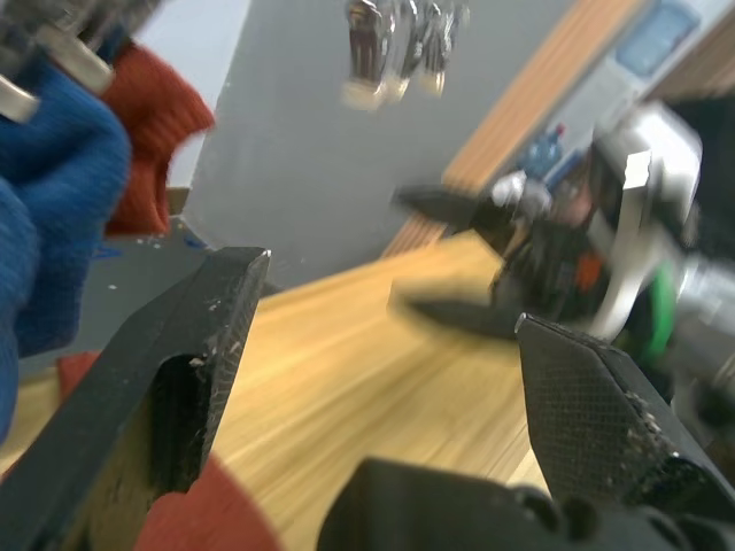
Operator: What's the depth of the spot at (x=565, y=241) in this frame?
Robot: 19.2 centimetres
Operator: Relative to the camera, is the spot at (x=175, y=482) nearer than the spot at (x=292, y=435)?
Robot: yes
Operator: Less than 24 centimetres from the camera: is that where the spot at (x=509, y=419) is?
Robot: no
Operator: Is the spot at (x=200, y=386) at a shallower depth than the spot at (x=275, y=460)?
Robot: yes
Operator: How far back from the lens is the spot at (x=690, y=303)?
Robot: 19.5 centimetres
